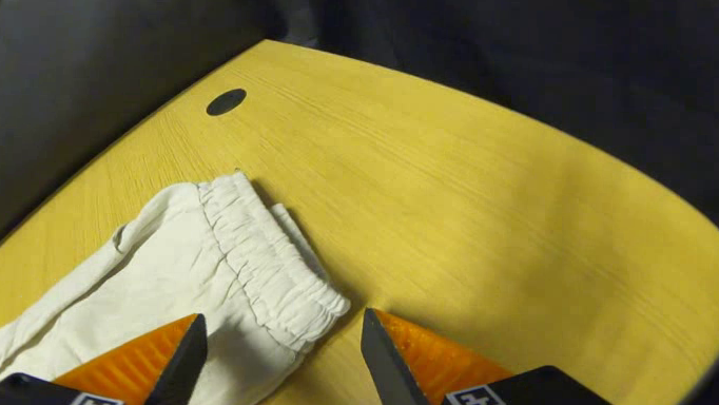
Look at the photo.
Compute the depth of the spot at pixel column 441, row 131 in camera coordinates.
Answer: 0.271 m
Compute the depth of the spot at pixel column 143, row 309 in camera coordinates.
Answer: 0.189 m
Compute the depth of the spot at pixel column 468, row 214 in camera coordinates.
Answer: 0.209 m
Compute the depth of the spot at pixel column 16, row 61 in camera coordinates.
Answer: 0.249 m
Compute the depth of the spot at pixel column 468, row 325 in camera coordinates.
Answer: 0.161 m
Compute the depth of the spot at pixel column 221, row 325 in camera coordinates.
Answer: 0.165 m
